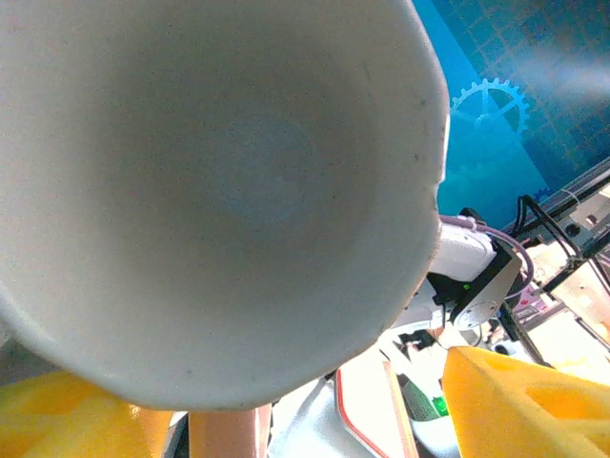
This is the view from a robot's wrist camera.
Q1. Estimate the camera's range to point (457, 183).
A1. Approx. 70.4 centimetres.

Q2. Does point (70, 309) lie beyond 3 centimetres of the camera?
A2. Yes.

Q3. Distance, point (457, 183) to point (538, 401)?
A3. Approx. 69.3 centimetres.

Q4. What's the range from the camera to point (538, 401)?
A4. Approx. 6.8 centimetres.

Q5. Between point (522, 68) and point (110, 195), which is at greater depth?
A5. Point (522, 68).

